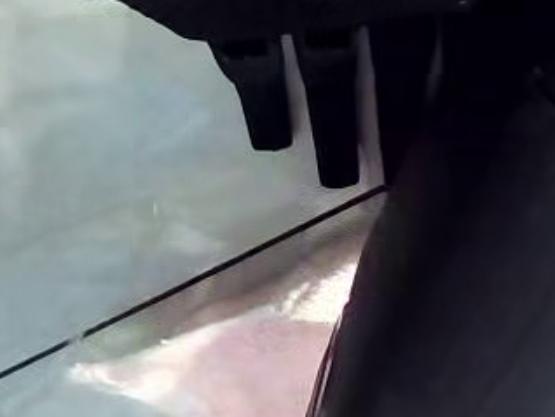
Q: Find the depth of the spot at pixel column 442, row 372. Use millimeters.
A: Around 71 millimeters
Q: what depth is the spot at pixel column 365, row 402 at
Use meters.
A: Around 0.080 meters
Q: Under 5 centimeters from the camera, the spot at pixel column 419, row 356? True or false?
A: False
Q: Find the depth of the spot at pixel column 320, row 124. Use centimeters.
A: Around 14.0 centimeters
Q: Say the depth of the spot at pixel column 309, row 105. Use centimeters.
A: Around 13.8 centimeters
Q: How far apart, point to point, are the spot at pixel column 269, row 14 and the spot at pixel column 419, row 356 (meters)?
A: Around 0.055 meters
